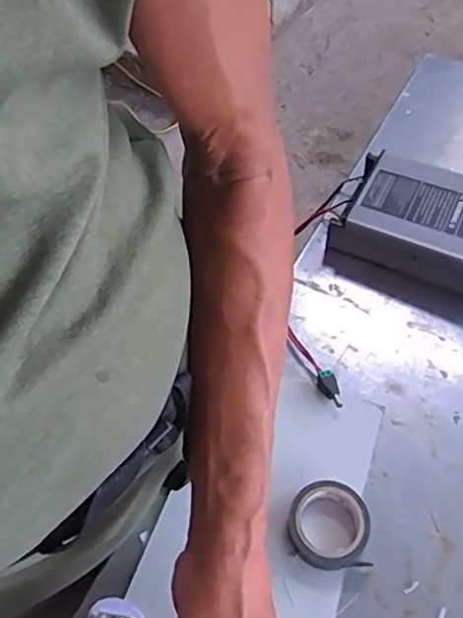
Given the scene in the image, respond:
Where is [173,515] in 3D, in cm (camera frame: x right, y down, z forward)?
(-4.2, 15.3, 43.7)

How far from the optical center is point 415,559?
0.418 metres

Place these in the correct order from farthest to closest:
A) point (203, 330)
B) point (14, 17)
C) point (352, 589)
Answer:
point (352, 589) → point (203, 330) → point (14, 17)

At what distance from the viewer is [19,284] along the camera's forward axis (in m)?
0.240

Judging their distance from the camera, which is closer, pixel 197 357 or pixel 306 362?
pixel 197 357

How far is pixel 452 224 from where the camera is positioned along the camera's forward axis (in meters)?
0.522

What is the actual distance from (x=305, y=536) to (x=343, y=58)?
80.33 inches

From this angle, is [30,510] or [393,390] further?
[393,390]

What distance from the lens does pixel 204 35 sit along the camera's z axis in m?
0.251

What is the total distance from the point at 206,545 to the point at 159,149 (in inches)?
8.86

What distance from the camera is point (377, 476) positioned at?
17.79 inches

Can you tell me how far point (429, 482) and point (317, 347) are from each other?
0.471 ft

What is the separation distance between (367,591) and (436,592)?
48 millimetres

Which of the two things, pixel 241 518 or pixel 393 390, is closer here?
pixel 241 518

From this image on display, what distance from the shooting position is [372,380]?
493 mm

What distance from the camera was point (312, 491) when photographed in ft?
1.393

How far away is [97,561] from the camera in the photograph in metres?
0.419

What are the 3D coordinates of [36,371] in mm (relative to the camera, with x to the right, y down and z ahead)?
(-79, 25, 240)

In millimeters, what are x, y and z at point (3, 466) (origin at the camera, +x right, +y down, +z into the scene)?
(-96, 66, 250)

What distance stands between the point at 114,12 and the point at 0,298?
0.122m

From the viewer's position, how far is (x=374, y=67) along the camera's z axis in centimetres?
203.0

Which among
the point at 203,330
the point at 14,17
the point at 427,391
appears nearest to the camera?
the point at 14,17

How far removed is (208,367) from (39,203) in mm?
142
